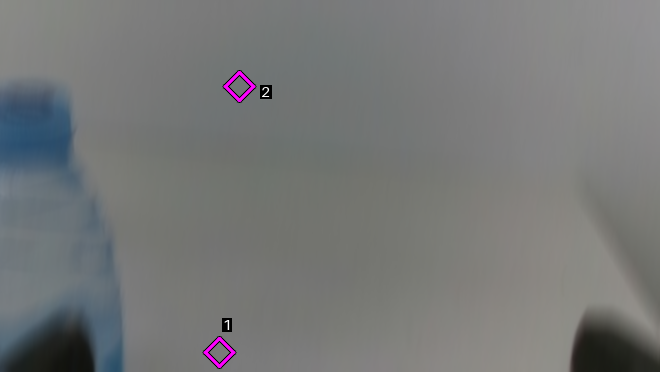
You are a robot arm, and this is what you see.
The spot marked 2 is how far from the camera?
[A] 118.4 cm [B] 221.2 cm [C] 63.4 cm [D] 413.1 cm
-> C
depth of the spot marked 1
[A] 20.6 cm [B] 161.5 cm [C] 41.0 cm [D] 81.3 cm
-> C
